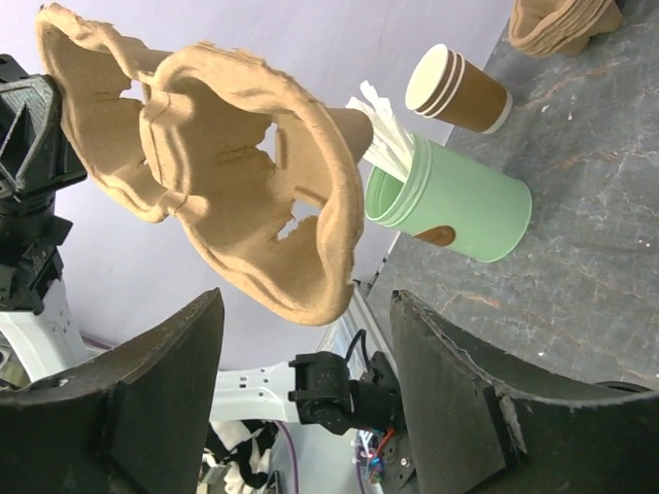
<question>The unlidded brown paper cup at pixel (459,91): more than 30 centimeters from the lens or not? True or false?</question>
<answer>true</answer>
<question>Pixel (359,267) vs pixel (8,236): how much deeper into the scene is the first (centimetres)?</question>
<answer>51.2</answer>
<question>For pixel (578,213) and pixel (234,239), which is farther from the camera?</question>
<answer>pixel (578,213)</answer>
<question>Depth of pixel (124,182) from the viewer (centimetres)?</question>
<answer>24.3</answer>
